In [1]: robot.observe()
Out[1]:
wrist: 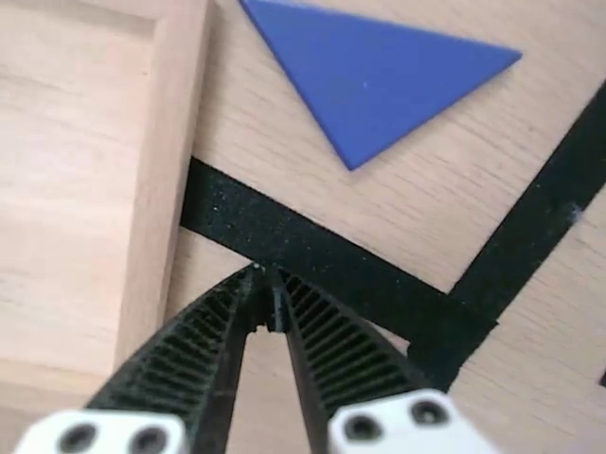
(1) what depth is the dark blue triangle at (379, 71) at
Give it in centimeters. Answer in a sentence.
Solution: It's 9.9 centimeters away.
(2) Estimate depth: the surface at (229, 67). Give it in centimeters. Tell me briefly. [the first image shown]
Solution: Maybe 10.5 centimeters.
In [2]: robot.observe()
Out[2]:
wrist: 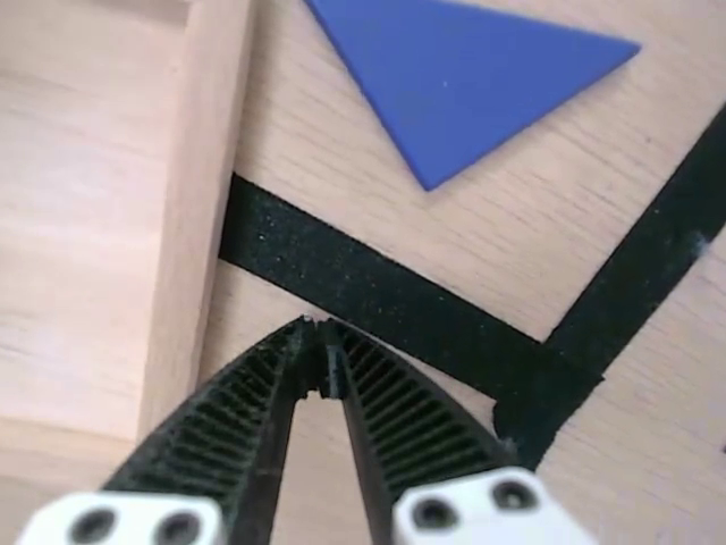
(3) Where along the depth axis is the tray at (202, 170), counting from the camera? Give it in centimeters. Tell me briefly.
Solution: Depth: 10.3 centimeters.
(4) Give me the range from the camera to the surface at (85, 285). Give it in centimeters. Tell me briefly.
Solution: Depth: 11.7 centimeters.
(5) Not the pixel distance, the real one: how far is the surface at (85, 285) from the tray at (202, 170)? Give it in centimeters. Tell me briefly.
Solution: approx 4.1 centimeters
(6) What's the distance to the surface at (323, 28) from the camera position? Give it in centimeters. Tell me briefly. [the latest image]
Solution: Depth: 9.5 centimeters.
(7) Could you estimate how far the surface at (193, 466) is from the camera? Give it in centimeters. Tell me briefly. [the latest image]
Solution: About 8.4 centimeters.
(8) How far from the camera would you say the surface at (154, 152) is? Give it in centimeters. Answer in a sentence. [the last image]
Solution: The depth is 10.6 centimeters.
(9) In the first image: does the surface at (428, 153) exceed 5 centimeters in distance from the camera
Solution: Yes
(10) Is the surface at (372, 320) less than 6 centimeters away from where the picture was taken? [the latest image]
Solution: No
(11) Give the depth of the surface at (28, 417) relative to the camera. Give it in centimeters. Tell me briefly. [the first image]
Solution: Depth: 13.6 centimeters.
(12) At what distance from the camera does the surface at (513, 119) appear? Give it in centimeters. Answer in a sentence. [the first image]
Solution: That's 11.2 centimeters.
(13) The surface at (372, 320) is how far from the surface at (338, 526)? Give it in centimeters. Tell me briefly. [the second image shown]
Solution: Roughly 6.4 centimeters.
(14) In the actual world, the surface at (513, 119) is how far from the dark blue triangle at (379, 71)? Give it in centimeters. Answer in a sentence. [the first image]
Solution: They're about 4.0 centimeters apart.
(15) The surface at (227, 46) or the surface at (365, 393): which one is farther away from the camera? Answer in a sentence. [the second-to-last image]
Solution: The surface at (227, 46) is more distant.
